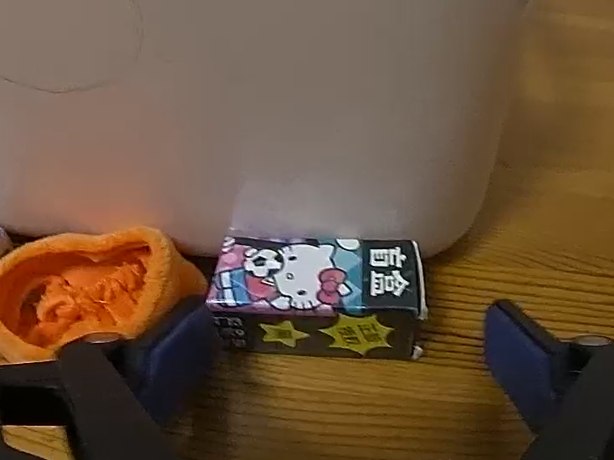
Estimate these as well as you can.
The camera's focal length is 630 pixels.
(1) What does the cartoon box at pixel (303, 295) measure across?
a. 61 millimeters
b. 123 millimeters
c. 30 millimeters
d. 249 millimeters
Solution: c. 30 millimeters
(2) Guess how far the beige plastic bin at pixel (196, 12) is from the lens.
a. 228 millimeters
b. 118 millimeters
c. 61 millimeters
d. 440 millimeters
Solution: b. 118 millimeters
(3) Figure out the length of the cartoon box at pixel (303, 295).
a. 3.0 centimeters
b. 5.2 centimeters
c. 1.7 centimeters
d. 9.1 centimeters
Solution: b. 5.2 centimeters
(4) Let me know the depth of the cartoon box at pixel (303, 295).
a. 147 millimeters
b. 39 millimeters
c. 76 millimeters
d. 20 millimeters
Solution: a. 147 millimeters
